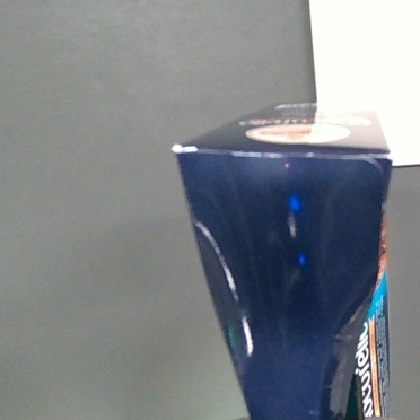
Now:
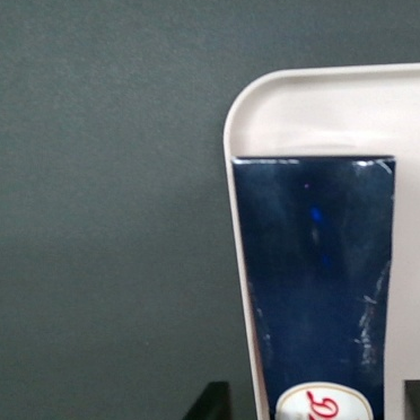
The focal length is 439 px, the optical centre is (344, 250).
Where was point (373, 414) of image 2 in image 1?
moved
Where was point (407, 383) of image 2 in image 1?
on the gripper
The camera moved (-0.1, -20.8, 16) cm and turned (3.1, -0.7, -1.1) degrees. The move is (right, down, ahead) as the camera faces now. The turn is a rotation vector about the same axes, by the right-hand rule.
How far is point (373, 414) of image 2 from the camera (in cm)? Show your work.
Same point in image 1: it moved, so can't triangulate
Depth ≈ 16.2 cm
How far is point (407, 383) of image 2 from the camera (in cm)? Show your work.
Same point in image 1: it moves with the camera, so can't triangulate
Depth ≈ 14.8 cm
